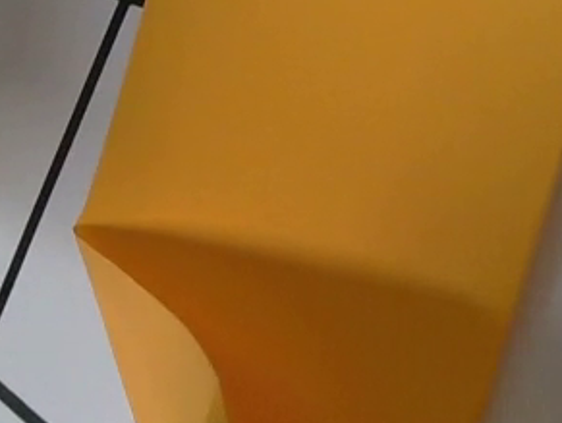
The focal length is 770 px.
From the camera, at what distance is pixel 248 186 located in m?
0.154

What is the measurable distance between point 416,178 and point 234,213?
0.038m

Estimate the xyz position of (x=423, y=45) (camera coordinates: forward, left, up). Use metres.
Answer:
(0.141, -0.025, 0.029)

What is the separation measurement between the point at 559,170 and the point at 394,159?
0.027 meters

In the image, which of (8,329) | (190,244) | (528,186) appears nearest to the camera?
(528,186)

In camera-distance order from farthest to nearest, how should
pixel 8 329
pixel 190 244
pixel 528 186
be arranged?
pixel 8 329 → pixel 190 244 → pixel 528 186

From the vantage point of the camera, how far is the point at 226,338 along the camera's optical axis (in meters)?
0.149

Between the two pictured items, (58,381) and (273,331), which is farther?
(58,381)

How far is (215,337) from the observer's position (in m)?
0.150

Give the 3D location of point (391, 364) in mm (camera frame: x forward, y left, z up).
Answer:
(133, -19, -27)

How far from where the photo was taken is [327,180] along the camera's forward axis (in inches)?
5.74

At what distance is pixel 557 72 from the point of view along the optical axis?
0.129 metres

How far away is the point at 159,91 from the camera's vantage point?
0.170 m

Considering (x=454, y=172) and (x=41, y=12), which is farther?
(x=41, y=12)

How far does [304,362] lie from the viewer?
0.462 feet

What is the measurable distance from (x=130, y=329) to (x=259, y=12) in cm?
7.2

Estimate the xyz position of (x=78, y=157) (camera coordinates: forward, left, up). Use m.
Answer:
(0.180, 0.049, 0.013)

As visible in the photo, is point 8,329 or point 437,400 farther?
point 8,329

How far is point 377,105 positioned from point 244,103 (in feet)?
0.097

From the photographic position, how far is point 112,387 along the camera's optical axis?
0.537 ft

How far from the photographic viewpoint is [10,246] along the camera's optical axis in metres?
0.187

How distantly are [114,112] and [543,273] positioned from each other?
0.100 metres
